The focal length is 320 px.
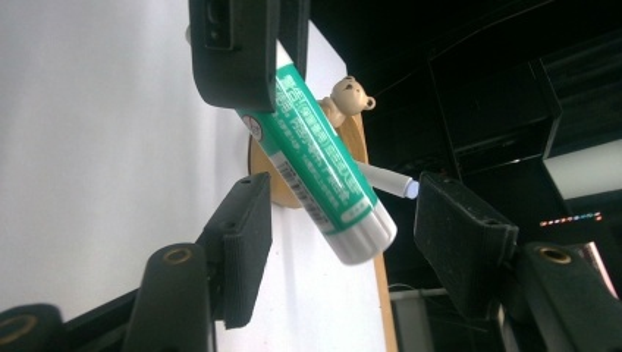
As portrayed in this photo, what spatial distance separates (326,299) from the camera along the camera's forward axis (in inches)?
12.23

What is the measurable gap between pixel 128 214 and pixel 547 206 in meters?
1.924

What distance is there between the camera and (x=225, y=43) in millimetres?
85

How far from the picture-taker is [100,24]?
179 mm

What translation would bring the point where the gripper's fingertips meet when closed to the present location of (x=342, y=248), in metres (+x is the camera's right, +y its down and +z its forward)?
(0.002, 0.019, -0.001)

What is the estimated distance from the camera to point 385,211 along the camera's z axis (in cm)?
11.5

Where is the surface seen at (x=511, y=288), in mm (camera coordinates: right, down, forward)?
(41, 23, 66)

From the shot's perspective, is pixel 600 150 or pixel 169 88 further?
pixel 600 150

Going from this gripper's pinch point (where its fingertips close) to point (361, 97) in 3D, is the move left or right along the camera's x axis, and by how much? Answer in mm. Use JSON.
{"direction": "right", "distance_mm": 27}

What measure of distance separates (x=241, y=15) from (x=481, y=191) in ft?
6.637

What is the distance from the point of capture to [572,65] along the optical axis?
6.217 feet

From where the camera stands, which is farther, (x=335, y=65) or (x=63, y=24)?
(x=335, y=65)

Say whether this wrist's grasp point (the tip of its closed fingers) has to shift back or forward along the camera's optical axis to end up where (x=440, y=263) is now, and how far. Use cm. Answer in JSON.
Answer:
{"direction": "back", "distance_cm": 2.9}

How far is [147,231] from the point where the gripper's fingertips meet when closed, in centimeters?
11.6

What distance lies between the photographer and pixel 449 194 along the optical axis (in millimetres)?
82

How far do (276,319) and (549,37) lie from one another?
142.0 centimetres

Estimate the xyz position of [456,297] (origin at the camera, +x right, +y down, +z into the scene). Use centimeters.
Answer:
(3.5, 2.9, 7.6)

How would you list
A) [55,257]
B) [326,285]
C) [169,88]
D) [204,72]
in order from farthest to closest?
[326,285] → [169,88] → [55,257] → [204,72]

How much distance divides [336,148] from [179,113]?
14.7 cm

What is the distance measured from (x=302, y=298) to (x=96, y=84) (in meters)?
0.219

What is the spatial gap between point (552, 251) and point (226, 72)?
0.088 m

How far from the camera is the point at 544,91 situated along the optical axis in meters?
1.309

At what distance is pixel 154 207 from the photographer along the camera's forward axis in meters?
0.179

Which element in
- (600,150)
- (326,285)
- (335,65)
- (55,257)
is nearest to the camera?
(55,257)

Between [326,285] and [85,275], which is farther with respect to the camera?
[326,285]

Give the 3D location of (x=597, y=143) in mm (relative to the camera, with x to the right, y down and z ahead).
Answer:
(1587, -184, 1757)

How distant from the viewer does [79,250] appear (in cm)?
14.2
